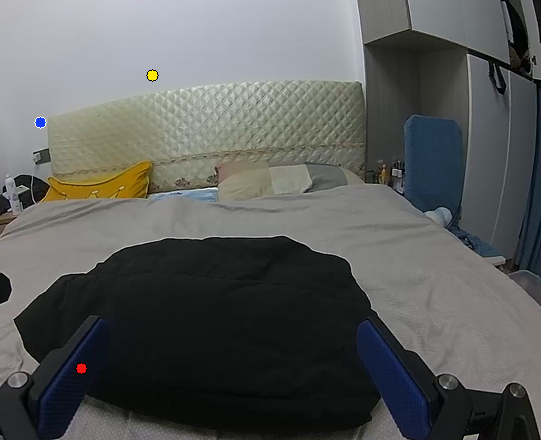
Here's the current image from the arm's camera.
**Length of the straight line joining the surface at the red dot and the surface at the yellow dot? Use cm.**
159

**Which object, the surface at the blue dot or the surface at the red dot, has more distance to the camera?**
surface at the blue dot

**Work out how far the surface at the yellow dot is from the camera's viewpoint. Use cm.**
133

